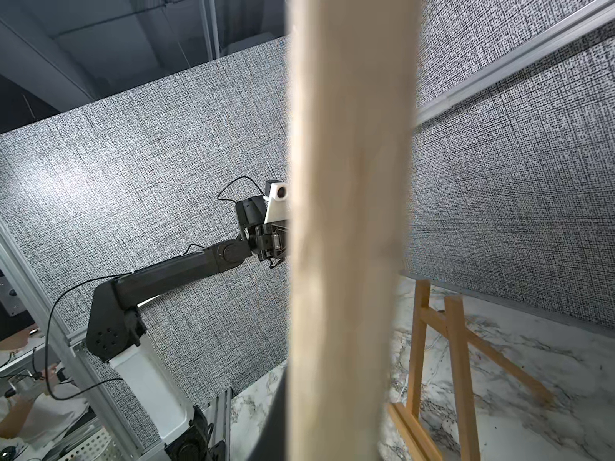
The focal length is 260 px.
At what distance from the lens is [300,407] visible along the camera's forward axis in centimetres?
6.2

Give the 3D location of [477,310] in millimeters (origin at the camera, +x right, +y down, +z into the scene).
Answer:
(446, 196, 660)

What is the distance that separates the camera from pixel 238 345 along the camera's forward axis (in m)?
0.930

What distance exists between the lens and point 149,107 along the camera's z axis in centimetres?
86.9

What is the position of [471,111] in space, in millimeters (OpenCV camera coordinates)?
(333, -224, 500)

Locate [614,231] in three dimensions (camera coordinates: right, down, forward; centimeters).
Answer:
(46.7, 0.1, 37.0)

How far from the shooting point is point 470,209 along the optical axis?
60.7 centimetres

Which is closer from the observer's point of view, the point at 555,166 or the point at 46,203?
the point at 555,166

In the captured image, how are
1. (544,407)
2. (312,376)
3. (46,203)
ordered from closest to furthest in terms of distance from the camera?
(312,376)
(544,407)
(46,203)

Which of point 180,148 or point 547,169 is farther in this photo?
point 180,148

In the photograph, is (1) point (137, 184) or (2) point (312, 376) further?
(1) point (137, 184)

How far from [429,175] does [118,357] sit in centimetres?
78.9

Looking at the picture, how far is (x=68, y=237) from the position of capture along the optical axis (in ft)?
2.705

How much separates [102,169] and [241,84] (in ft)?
1.711

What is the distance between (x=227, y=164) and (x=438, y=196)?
2.288ft

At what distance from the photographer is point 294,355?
0.063 m

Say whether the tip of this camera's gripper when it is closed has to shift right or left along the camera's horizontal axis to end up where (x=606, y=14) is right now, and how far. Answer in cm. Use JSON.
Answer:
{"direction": "right", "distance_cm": 33.4}

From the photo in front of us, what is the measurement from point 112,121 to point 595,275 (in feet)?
4.122

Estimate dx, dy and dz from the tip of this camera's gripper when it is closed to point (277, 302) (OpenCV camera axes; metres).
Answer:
(-0.114, 0.196, 0.860)

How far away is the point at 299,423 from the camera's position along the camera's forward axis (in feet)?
0.205

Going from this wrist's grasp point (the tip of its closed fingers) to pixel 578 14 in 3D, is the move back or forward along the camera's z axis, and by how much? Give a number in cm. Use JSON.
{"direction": "forward", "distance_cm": 19.3}

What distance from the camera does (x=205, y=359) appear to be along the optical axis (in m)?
0.907

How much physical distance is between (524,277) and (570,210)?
19.0 centimetres

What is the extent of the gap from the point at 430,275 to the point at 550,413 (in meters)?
0.499

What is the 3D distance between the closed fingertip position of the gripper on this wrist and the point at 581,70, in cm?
50.1

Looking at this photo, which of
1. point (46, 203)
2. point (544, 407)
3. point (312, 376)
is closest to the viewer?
point (312, 376)

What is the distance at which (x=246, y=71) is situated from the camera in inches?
36.71
